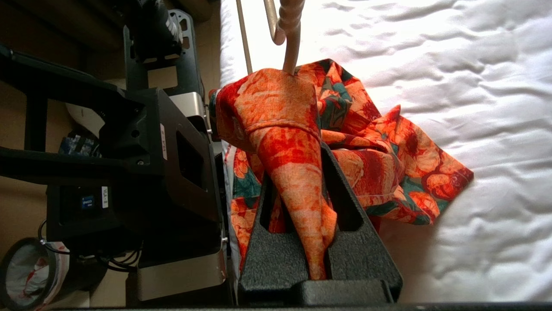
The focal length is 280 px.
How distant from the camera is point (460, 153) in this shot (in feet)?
1.46

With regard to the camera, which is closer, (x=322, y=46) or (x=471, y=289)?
(x=471, y=289)

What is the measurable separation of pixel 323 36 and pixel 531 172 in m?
0.42

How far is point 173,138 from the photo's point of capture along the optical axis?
34.2cm

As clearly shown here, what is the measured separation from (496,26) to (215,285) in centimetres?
65.9

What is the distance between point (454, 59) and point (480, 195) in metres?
0.24

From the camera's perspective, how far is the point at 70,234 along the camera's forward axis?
46.0 centimetres

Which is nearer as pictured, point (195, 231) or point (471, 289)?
point (471, 289)

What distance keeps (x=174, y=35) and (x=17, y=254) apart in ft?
3.78

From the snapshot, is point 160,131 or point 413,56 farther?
point 413,56

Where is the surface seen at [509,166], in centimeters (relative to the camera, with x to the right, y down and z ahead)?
(35.9, 1.7, 42.2)

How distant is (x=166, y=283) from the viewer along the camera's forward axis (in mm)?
472

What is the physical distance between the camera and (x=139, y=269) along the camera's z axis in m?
0.48

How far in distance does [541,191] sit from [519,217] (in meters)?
0.05

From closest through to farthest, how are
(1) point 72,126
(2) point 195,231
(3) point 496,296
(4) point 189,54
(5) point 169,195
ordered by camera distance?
(5) point 169,195 → (3) point 496,296 → (2) point 195,231 → (4) point 189,54 → (1) point 72,126

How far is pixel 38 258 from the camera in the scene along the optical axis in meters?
1.09

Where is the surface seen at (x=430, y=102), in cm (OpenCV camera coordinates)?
(26.9, -9.2, 48.0)

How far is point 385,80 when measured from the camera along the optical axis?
508 mm

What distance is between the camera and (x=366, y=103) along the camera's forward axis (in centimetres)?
48.1

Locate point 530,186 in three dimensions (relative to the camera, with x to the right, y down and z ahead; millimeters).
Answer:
(380, 46, 409)

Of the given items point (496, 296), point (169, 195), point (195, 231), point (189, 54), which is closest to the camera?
point (169, 195)

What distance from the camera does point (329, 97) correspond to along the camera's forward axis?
0.45 meters

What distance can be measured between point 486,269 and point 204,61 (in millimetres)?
1421
